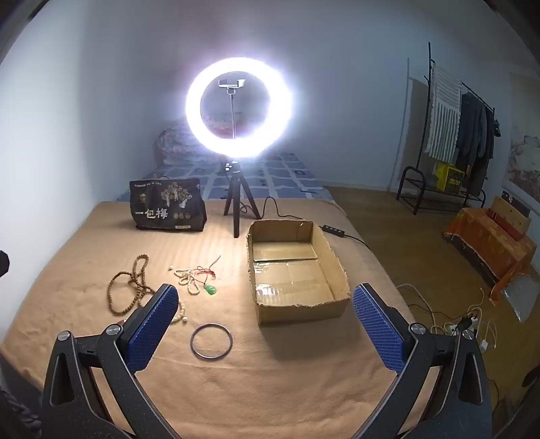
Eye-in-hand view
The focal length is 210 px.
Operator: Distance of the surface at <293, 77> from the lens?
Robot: 141.3 cm from the camera.
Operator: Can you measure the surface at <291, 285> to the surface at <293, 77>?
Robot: The distance is about 169.6 cm.
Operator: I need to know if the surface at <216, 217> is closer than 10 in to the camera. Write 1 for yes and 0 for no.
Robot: 0
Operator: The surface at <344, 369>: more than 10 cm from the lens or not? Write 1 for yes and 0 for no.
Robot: 1
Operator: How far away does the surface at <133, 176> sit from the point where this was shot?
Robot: Roughly 94.9 cm from the viewpoint.
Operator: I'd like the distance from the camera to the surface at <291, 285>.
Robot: 41.4 cm or so.
